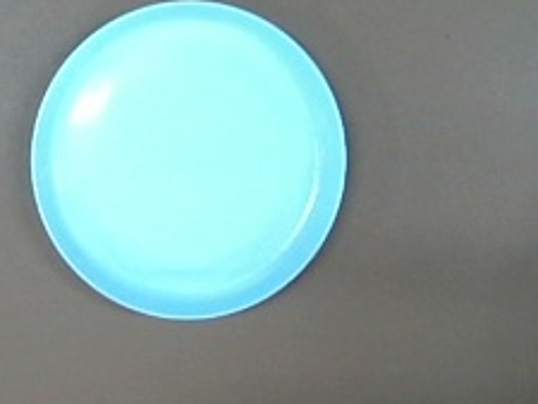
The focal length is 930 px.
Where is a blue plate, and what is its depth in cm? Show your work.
Pixel: (187, 151)
Edges: (188, 1), (188, 319)
Apparent span = 319 - 1 = 318 px
Physical span: about 18.6 cm
Distance from the camera = focal length * physical span / apparent span = 930 * 18.6 / 318 = 54.4 cm
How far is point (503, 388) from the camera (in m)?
0.590
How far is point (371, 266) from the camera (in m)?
0.576
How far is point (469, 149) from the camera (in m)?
0.563
